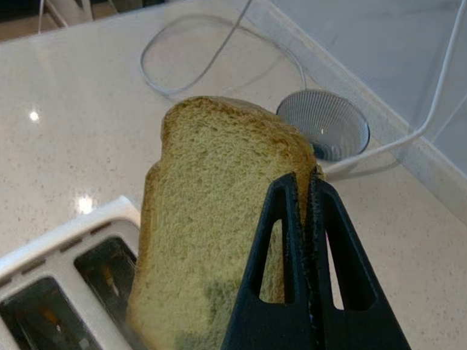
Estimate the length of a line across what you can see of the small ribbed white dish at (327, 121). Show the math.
Actual span ~ 11.0 cm
Opposite edges: (298, 91), (358, 155)
Span in the image = sqrt((358 - 298)**2 + (155 - 91)**2) = 88 px
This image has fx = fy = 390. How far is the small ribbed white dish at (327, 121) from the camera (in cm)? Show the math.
Distance = focal length * actual span / span in the image = 390 * 11.0 / 88 = 48.8 cm
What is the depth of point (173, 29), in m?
0.61
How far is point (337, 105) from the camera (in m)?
0.50
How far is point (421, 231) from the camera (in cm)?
48.3
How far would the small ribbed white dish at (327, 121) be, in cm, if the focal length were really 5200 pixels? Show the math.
Distance = focal length * actual span / span in the image = 5200 * 11.0 / 88 = 650.0 cm
